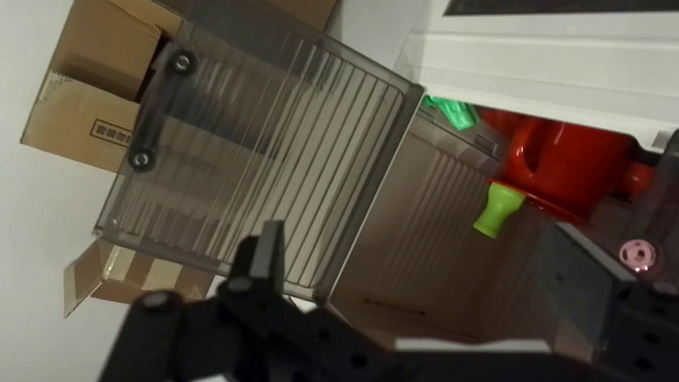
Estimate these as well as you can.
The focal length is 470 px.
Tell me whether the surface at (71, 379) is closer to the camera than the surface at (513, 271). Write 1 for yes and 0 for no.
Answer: 0
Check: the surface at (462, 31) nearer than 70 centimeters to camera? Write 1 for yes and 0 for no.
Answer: 1
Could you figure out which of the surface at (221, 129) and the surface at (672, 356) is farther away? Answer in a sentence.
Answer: Between the surface at (221, 129) and the surface at (672, 356), the one lying at greater depth is the surface at (221, 129).
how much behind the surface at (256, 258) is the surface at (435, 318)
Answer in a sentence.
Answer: The distance from the camera to the surface at (435, 318) minus the distance to the surface at (256, 258) comes out to 42.8 centimeters.
